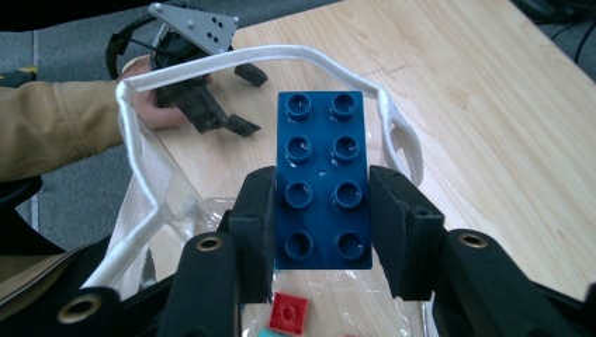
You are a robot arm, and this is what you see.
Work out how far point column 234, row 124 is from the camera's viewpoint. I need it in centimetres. 35.2 cm
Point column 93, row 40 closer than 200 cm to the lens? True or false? true
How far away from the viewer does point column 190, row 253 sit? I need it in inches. 2.6 in
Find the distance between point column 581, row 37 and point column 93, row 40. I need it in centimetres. 215.3 cm
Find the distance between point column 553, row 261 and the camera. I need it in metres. 0.312 m
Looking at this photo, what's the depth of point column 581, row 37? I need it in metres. 1.320 m
